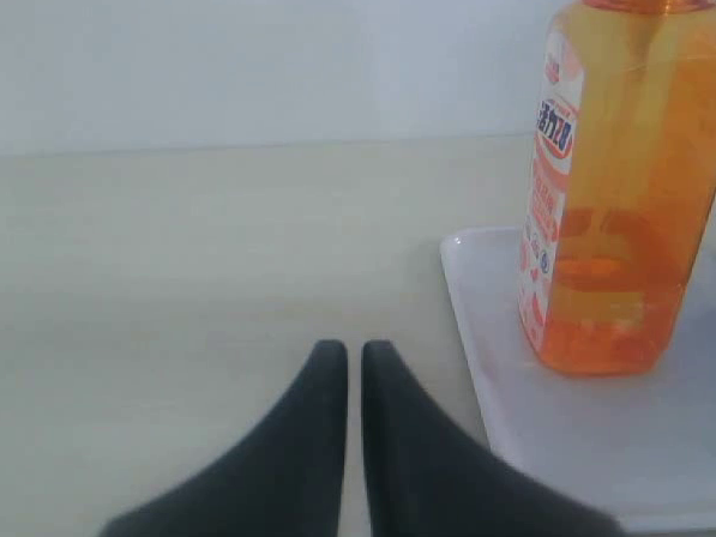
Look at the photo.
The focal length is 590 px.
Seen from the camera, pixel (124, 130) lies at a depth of 25.5 in.
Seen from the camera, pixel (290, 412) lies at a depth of 3.3 in.
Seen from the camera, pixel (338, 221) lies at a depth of 20.4 in.
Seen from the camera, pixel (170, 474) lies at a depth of 12.4 in.
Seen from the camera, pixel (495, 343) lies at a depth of 15.1 in.
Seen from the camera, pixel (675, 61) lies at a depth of 9.4 in.
